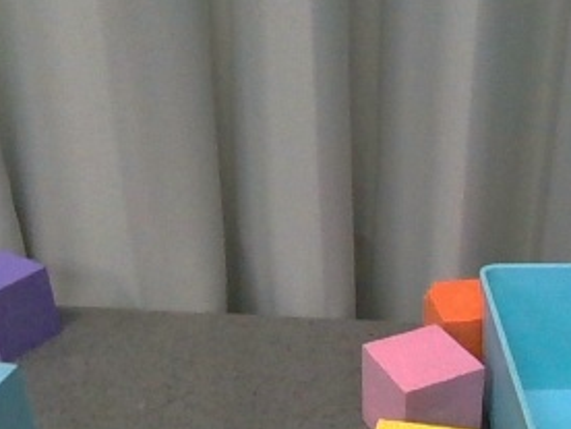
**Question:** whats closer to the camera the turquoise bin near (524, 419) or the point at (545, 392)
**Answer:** The turquoise bin near (524, 419)

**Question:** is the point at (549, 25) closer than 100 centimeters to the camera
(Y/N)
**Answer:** Y

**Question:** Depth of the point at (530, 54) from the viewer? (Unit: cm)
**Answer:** Approx. 65.0 centimeters

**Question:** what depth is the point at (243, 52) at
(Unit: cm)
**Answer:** Approx. 65.1 centimeters

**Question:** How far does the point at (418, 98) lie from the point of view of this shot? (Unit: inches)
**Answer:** Approx. 25.9 inches

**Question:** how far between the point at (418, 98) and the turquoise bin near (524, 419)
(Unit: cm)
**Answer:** Approx. 32.8 centimeters

